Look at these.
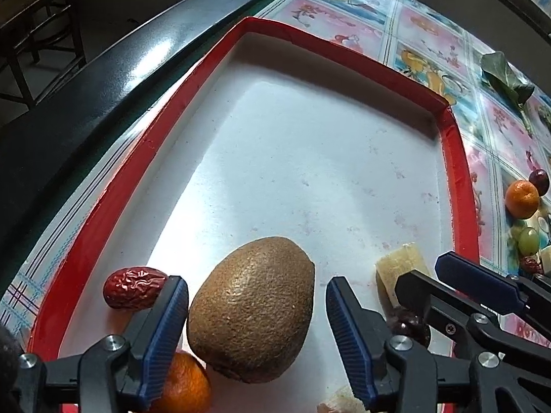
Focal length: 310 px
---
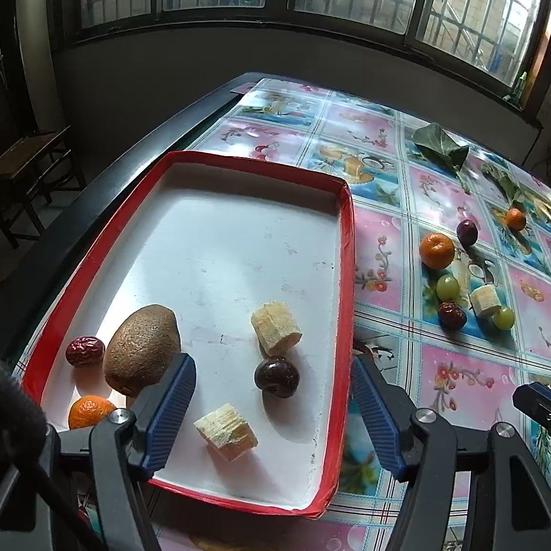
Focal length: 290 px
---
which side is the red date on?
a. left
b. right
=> a
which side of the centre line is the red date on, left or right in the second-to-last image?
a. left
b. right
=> a
